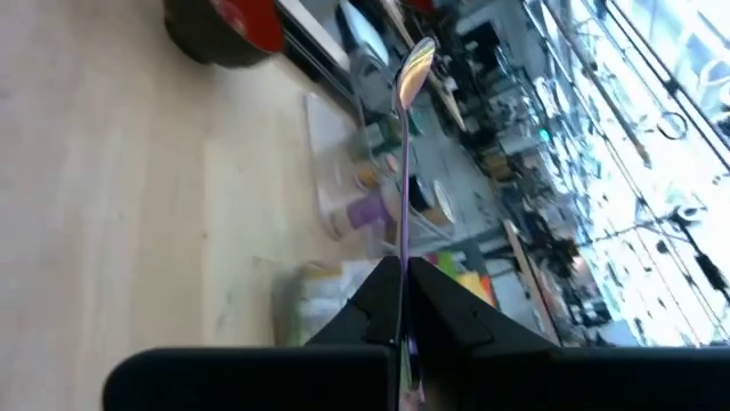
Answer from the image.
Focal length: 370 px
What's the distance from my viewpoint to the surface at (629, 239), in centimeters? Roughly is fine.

323

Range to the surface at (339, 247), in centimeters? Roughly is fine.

44

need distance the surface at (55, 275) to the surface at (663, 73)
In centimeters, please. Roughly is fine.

454

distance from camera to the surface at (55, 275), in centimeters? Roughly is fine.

18

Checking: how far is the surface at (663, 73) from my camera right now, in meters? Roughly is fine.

3.41

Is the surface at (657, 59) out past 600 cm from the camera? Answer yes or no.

No.

